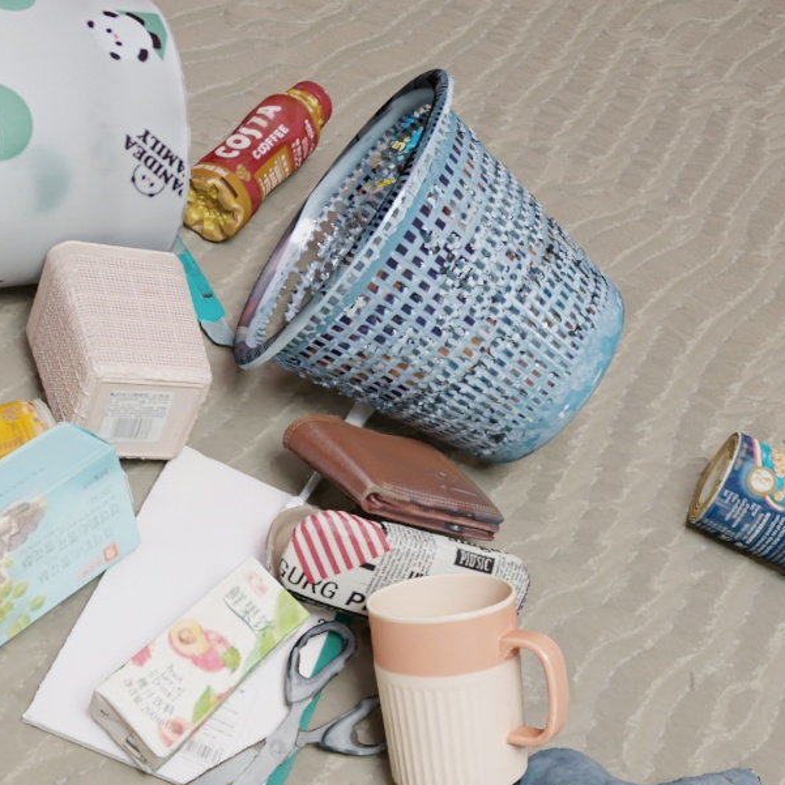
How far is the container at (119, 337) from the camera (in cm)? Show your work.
Edge pixels: (121, 246), (121, 458)
Physical span ≈ 13.3 cm
Span in pixels = 458 - 246 = 212 px
Focal length ≈ 1200 px
Distance from the camera = focal length * physical span / span in pixels = 1200 * 13.3 / 212 = 75.3 cm
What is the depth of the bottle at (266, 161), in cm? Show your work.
Edge pixels: (322, 86), (187, 228)
Physical span ≈ 15.4 cm
Span in pixels = sqrt((322 - 187)^2 + (228 - 86)^2) = 196 px
Distance from the camera = focal length * physical span / span in pixels = 1200 * 15.4 / 196 = 94.3 cm
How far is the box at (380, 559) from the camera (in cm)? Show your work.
Edge pixels: (266, 544), (523, 602)
Physical span ≈ 16.0 cm
Span in pixels = sqrt((523 - 266)^2 + (602 - 544)^2) = 263 px
Distance from the camera = focal length * physical span / span in pixels = 1200 * 16.0 / 263 = 73.0 cm
